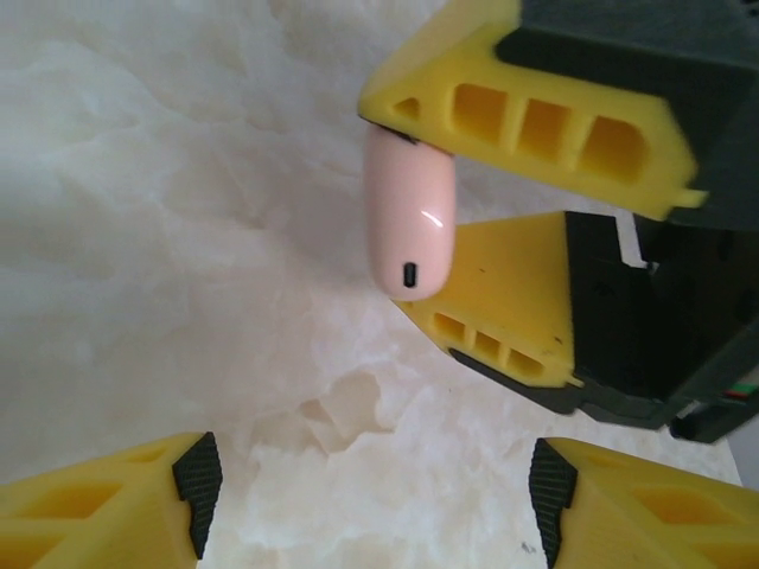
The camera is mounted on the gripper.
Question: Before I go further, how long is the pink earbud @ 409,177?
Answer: About 3.7 cm, I think.

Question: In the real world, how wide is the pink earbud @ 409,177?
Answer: Probably around 1.9 cm.

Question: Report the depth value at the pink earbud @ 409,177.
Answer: 9.5 cm.

